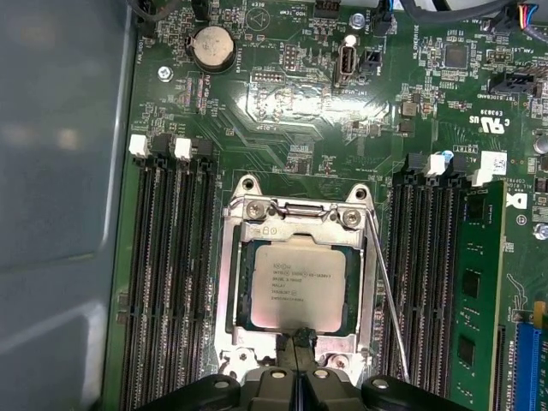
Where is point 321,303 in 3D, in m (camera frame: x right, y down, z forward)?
(0.023, 0.044, 0.160)

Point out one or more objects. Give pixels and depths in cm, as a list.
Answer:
- coin battery (211, 46): 16.6 cm
- seated memory stick (479, 283): 14.7 cm
- green motherboard (282, 94): 17.2 cm

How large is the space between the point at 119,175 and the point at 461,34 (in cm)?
18.8

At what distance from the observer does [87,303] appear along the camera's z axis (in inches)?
5.97

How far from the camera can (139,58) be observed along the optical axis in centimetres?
17.2

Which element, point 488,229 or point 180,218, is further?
point 180,218

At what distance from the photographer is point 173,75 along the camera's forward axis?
172mm

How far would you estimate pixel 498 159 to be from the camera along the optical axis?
0.561 feet

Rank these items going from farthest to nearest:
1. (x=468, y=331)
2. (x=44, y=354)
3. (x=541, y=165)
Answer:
(x=541, y=165), (x=468, y=331), (x=44, y=354)

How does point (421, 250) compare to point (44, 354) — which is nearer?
point (44, 354)

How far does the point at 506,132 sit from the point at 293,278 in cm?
13.2

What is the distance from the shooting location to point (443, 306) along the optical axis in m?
0.164

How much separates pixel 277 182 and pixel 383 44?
9.0cm

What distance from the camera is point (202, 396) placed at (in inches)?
3.59

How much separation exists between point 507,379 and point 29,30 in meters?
0.247

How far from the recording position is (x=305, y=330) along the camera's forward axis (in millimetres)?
151

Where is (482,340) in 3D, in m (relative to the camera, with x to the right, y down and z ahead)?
(0.088, 0.055, 0.141)

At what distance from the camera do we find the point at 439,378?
16.4cm
